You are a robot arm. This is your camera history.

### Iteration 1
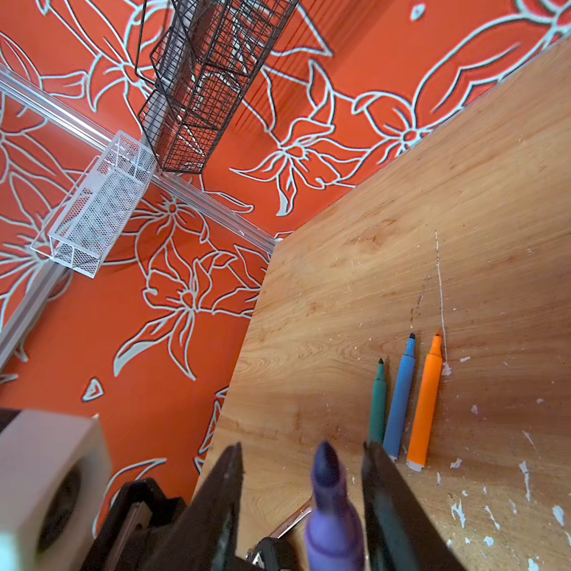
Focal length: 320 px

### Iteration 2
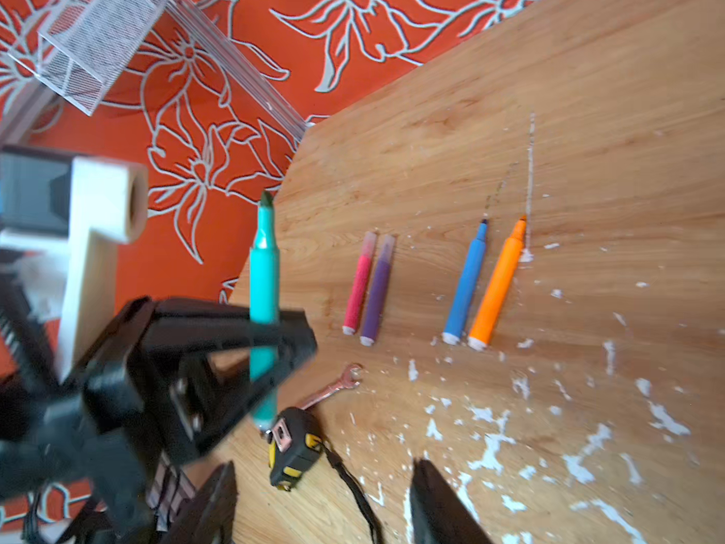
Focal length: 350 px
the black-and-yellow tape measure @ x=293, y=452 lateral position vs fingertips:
1.1 inches left.
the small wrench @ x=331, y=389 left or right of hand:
Right.
